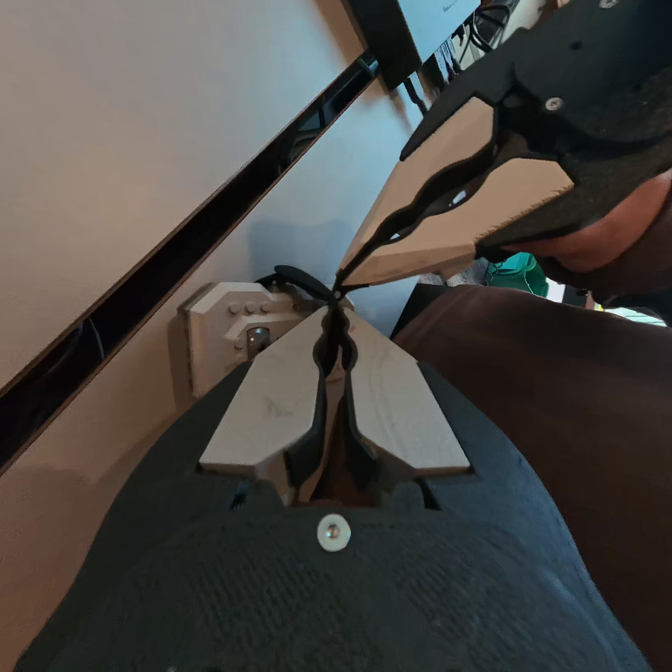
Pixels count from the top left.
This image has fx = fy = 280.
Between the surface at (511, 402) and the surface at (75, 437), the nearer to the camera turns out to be the surface at (75, 437).
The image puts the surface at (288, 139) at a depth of 0.203 m.
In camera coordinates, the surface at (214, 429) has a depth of 0.073 m.
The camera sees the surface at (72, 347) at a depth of 0.130 m.
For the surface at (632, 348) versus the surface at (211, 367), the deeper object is the surface at (632, 348).
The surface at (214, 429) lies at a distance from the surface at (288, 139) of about 0.210 m.
